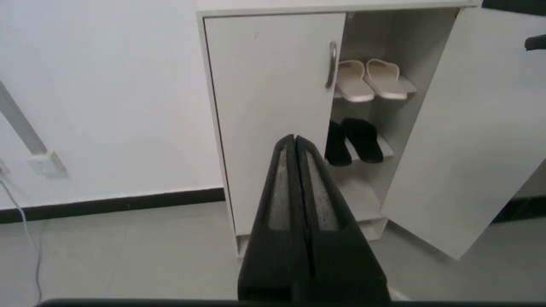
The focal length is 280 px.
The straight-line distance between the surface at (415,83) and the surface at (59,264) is 1193 mm.
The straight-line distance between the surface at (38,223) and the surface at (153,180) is 455 mm.
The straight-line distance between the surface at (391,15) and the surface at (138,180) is 946 mm.
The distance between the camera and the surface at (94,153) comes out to 889 mm.
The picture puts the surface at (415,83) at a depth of 676 mm.
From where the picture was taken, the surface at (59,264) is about 910 mm away.
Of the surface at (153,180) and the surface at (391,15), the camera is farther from the surface at (153,180).
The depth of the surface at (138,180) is 983 mm.
